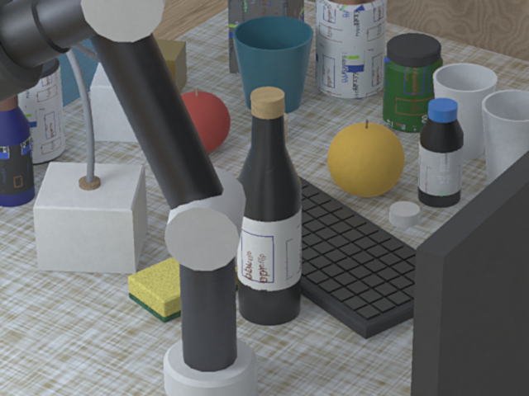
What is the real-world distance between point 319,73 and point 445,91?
21.3cm

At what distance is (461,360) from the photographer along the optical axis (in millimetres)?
1250

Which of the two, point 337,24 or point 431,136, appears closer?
point 431,136

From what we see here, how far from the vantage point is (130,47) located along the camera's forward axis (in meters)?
1.484

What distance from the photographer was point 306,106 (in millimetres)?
2143

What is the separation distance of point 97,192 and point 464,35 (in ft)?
2.402

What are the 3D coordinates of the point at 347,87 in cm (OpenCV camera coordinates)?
(9.5, -12.7, 214.0)

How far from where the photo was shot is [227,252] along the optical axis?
5.128ft

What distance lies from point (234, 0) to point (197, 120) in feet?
0.722

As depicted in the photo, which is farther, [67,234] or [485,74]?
[485,74]

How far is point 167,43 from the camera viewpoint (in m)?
2.171

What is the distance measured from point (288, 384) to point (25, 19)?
43.8cm

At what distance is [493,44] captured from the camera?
7.791ft

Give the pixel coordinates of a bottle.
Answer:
[269,219]

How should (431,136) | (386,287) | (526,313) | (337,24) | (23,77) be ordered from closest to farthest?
(526,313) → (23,77) → (386,287) → (431,136) → (337,24)

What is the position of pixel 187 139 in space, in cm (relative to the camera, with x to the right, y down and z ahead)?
(-6.3, -4.9, 153.2)

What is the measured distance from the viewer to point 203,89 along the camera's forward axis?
7.161 ft

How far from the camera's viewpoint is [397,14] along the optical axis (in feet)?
8.009
